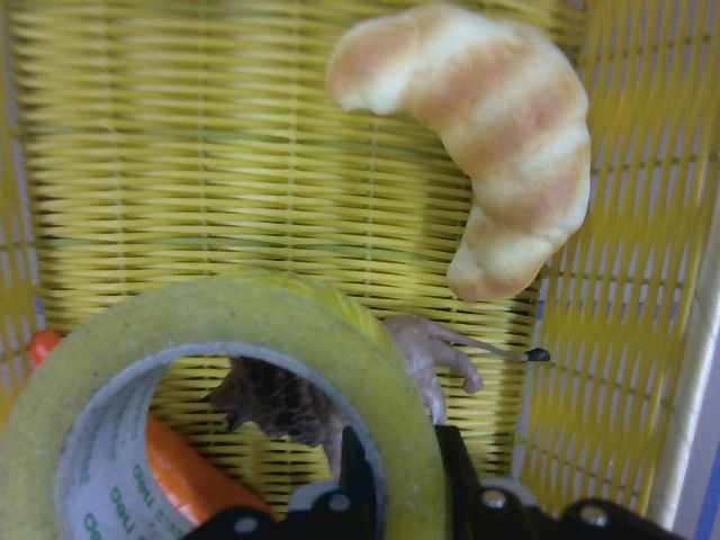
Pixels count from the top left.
The camera sees the roll located at (258, 322) at a depth of 11 cm.
The actual distance between pixel (585, 71) and the roll located at (258, 322) is close to 17 cm.
The camera's distance to pixel (91, 190) is greater than its distance to pixel (78, 424) by 9 cm.
The camera is separated from pixel (585, 71) by 20 cm.
The distance between the lens and pixel (142, 62) is 19 cm.
